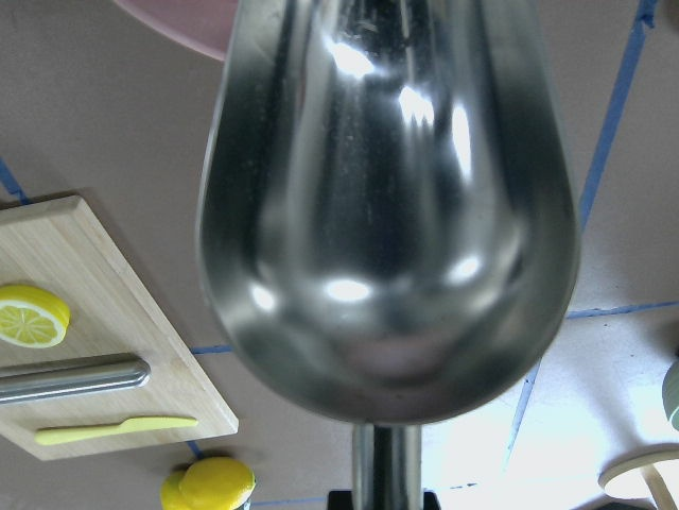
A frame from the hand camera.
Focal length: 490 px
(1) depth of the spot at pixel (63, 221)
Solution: 32.8 centimeters
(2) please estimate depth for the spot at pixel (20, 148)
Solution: 30.7 centimeters
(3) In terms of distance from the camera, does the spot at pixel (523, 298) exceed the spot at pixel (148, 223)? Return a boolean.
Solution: False
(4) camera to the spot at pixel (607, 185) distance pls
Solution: 35.2 centimeters
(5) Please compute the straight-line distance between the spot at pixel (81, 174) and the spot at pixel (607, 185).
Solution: 36.4 centimeters
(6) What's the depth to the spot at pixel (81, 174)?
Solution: 32.3 centimeters
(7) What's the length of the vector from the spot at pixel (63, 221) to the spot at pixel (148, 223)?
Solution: 5.4 centimeters
